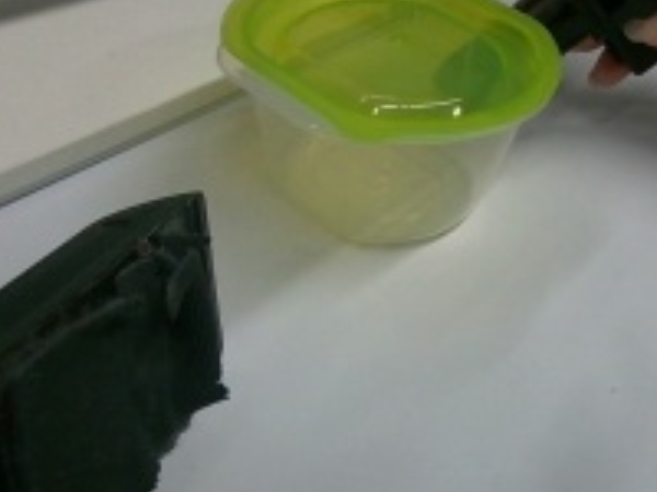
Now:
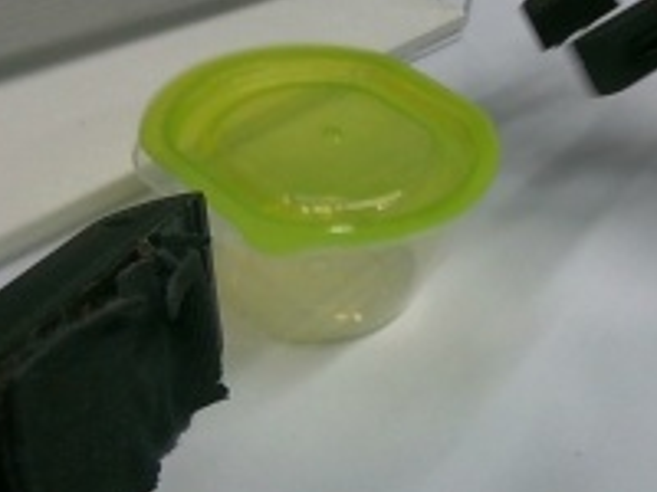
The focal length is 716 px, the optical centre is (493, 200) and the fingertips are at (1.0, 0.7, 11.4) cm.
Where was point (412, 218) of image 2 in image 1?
[480, 117]
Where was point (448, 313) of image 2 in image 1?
[500, 233]
